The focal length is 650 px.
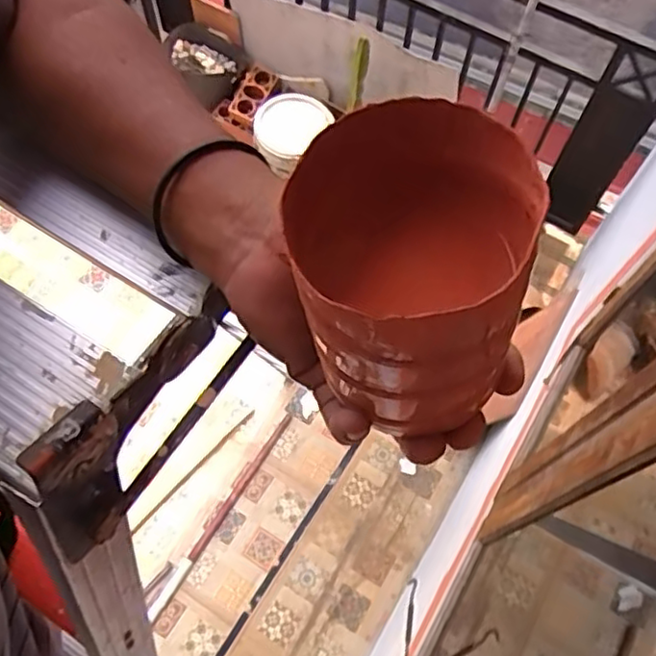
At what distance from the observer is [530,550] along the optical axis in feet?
7.180

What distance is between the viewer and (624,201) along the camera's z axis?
2330 mm

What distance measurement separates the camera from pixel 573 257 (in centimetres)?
266.5

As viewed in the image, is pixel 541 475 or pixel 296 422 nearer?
pixel 541 475

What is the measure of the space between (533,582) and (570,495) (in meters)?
1.404

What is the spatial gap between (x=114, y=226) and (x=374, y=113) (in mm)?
214

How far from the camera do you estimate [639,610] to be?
206.5cm

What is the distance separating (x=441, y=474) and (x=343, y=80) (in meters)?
1.570

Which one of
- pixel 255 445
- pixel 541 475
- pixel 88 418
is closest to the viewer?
pixel 88 418

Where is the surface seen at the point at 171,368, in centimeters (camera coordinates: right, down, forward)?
(-8.2, 2.2, 34.2)

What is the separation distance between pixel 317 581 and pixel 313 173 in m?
2.087

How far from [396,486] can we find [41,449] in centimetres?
203.6

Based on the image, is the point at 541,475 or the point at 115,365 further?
the point at 541,475

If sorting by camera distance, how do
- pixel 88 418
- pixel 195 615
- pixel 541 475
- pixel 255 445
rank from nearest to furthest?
pixel 88 418 → pixel 541 475 → pixel 195 615 → pixel 255 445

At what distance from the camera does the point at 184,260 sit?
1.104ft

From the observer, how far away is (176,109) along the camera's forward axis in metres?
0.338

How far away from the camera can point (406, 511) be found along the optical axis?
221.9 cm

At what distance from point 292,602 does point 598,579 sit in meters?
1.007

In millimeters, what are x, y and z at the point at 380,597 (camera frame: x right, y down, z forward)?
(170, 874, 2096)

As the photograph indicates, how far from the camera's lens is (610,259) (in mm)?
2453

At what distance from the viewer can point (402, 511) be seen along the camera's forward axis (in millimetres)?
2218

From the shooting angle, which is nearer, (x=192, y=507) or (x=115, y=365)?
(x=115, y=365)

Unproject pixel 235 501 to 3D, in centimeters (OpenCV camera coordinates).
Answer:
(-31.5, 59.0, 219.9)
